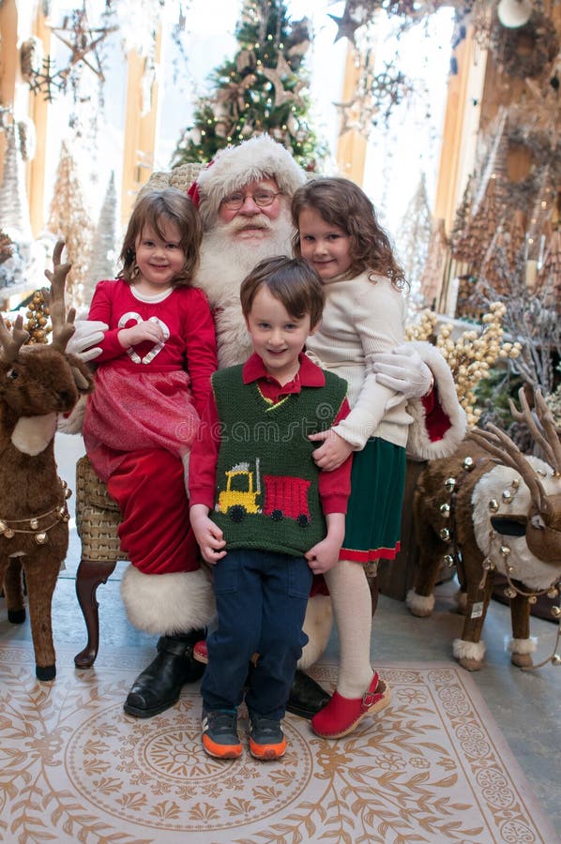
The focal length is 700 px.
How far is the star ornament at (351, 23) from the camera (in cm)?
428.5
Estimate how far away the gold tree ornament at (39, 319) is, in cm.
248.4
